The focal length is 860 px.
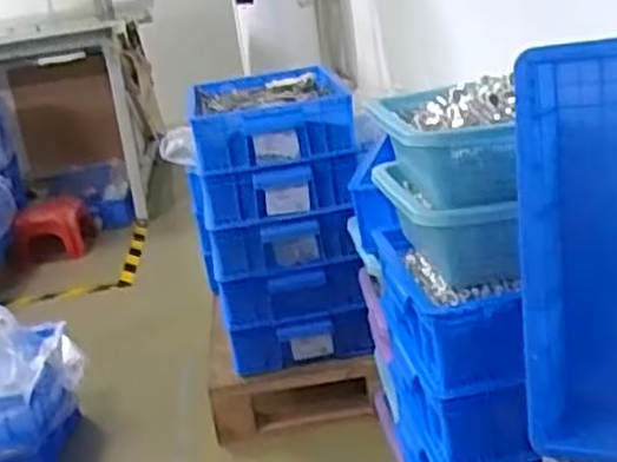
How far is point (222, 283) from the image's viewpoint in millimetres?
1647

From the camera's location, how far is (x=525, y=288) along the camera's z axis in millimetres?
860

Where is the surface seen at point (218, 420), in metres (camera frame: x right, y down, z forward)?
(-0.174, 0.367, 1.661)

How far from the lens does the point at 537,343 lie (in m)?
0.872

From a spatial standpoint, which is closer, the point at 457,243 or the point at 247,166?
the point at 457,243

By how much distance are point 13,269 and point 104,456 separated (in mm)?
1293

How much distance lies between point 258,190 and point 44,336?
1.809 feet

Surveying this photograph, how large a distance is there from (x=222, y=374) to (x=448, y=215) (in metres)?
0.894

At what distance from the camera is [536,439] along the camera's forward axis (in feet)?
2.902

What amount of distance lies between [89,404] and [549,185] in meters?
1.310

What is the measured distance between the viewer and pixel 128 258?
9.090 feet

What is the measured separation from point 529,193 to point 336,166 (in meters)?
0.800

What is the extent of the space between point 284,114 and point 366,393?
0.590m

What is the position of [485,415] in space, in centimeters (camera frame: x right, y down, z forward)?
(20.4, 21.3, 98.7)

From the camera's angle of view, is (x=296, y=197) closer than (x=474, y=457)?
No

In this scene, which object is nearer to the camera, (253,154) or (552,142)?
(552,142)

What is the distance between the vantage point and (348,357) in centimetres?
170.9

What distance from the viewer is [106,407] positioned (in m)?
1.841

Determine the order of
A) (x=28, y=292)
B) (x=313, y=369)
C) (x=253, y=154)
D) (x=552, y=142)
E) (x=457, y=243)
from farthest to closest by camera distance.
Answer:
1. (x=28, y=292)
2. (x=313, y=369)
3. (x=253, y=154)
4. (x=457, y=243)
5. (x=552, y=142)

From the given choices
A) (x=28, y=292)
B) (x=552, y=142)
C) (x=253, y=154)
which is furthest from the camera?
(x=28, y=292)

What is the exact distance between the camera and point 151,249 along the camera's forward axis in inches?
115.02

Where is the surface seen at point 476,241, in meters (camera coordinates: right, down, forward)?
(0.190, 0.011, 0.973)

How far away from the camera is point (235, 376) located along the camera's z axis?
1.711 m
